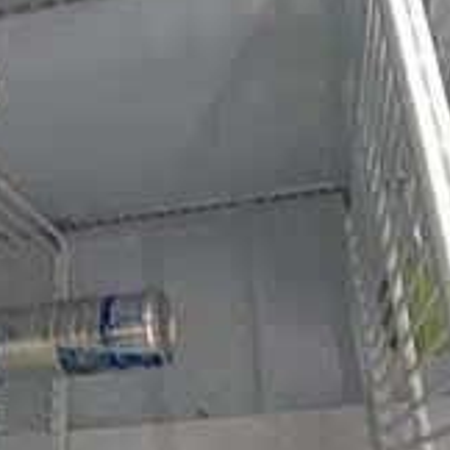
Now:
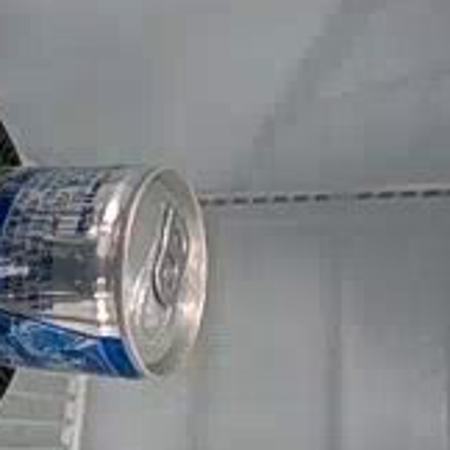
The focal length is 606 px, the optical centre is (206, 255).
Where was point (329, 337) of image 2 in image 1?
[247, 307]
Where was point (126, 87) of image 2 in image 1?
[90, 133]
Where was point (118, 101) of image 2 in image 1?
[84, 143]
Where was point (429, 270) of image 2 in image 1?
[313, 250]
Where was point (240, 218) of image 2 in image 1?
[172, 227]
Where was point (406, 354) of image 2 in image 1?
[304, 311]
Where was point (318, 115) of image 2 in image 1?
[221, 143]
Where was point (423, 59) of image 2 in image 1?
[281, 103]
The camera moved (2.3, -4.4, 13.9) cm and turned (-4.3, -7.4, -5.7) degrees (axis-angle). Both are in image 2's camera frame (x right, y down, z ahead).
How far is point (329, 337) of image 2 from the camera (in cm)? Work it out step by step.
Match in image 1: (247, 307)
Lens distortion: small
Corrected for the turn = (247, 307) rotated by (4.3, 7.4, 5.7) degrees = (323, 270)
Disparity in y = 270 - 337 = -67 px
Pixels from centre = 270 - 255 = 15 px
Depth = (focal length × move down - pixels from centre × move ahead) / disparity = (606 × (-4.4) - 15 × 13.9) / (-67) = (-2666.4 - 208.5) / (-67) = -2874.9 / (-67) = 42.9 cm
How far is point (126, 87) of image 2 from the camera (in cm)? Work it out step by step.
Match in image 1: (90, 133)
Lens distortion: small
Corrected for the turn = (90, 133) rotated by (4.3, 7.4, 5.7) degrees = (183, 80)
Disparity in x = 183 - 126 = 57 px
Pixels from centre = 183 - 206 = -23 px
Depth = (focal length × move right - pixels from centre × move ahead) / disparity = (606 × 2.3 - (-23) × 13.9) / 57 = (1393.8 - (-319.7)) / 57 = 1713.5 / 57 = 30.1 cm
